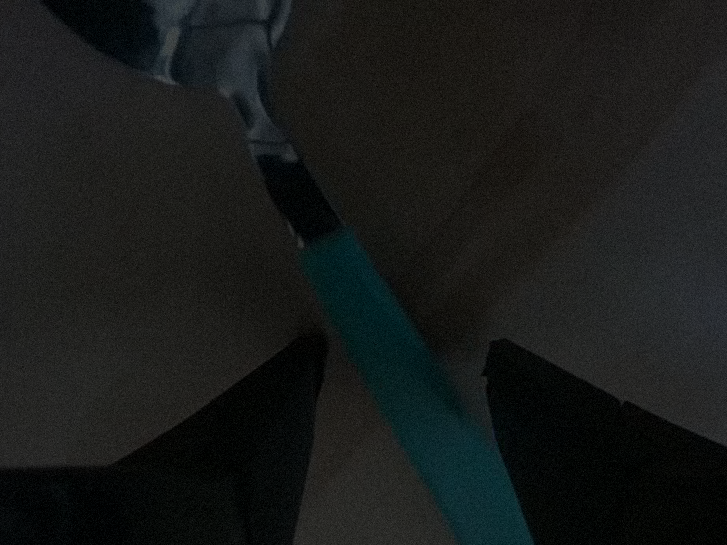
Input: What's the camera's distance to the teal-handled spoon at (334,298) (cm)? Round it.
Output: That's 10 cm.
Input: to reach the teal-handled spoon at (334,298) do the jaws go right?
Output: Nope.
